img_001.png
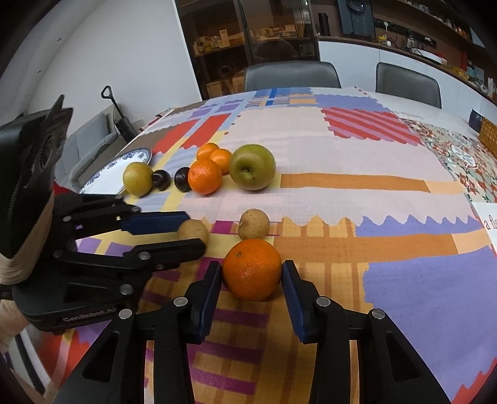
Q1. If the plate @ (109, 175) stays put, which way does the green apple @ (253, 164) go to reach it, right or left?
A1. Left.

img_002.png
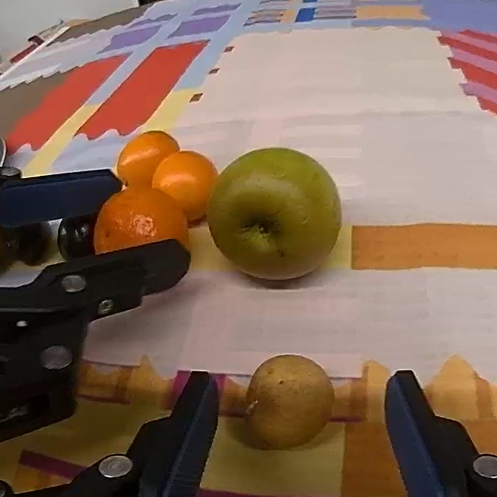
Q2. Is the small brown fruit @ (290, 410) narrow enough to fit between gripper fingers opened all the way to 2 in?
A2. Yes.

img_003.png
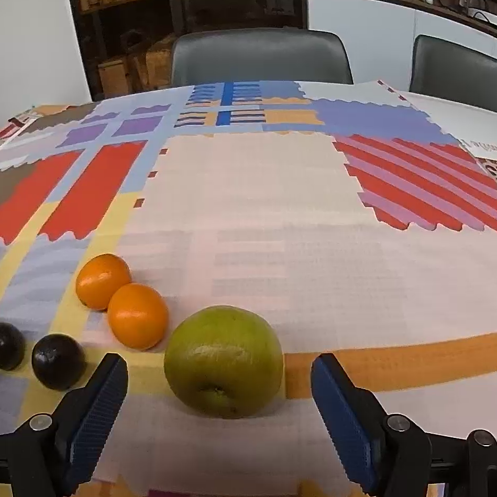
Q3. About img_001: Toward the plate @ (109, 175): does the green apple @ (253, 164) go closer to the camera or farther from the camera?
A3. Farther.

